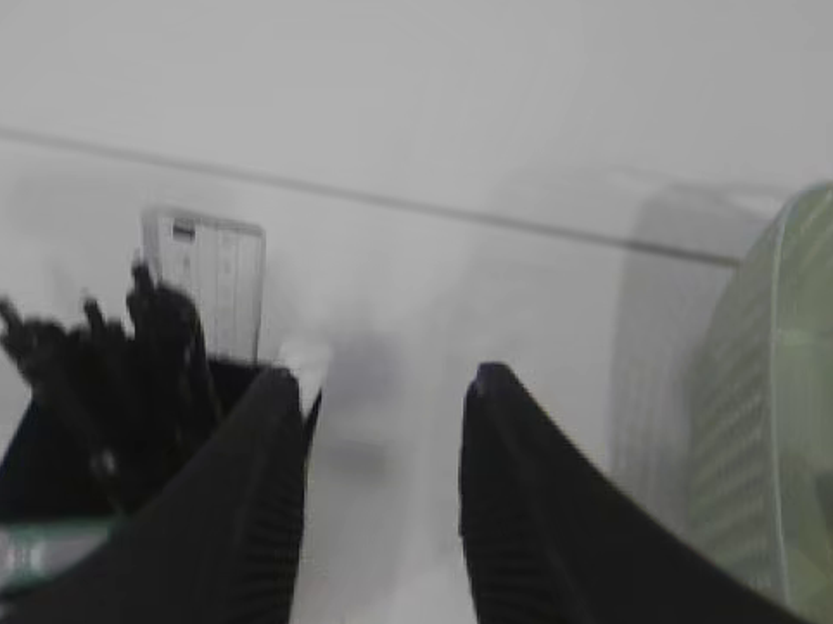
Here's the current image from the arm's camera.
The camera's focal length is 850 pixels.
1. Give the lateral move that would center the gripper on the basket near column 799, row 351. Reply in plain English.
185 mm right to line up with the basket near column 799, row 351.
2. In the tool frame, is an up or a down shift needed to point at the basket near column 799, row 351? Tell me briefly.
Go down.
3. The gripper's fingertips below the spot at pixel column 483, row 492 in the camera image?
No.
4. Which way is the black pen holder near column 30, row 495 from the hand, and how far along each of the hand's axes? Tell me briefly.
Roughly 87 mm left, 80 mm down and 69 mm forward.
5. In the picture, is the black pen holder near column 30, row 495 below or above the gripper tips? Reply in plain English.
The black pen holder near column 30, row 495 appears below the gripper tips in the picture.
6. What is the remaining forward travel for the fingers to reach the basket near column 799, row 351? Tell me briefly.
The basket near column 799, row 351 is 207 mm ahead.
